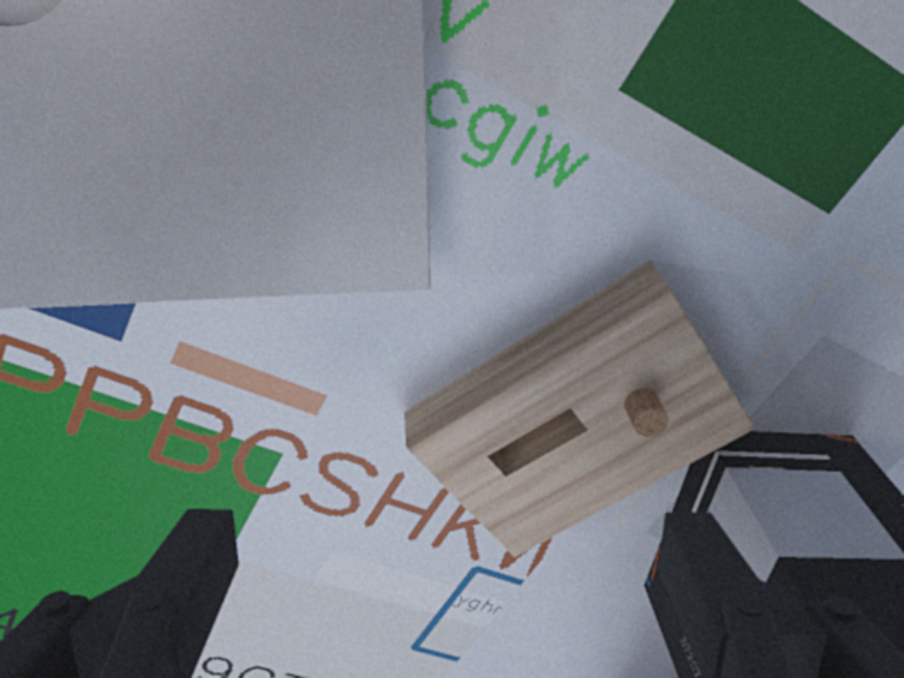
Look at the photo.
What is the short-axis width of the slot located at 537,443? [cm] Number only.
1
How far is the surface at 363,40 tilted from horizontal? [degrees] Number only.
0
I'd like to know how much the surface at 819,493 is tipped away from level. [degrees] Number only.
90
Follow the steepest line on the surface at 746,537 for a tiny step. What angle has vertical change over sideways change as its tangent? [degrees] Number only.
90
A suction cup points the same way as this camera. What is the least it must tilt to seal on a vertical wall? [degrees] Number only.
58
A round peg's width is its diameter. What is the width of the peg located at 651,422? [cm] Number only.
1
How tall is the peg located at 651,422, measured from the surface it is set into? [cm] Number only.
1
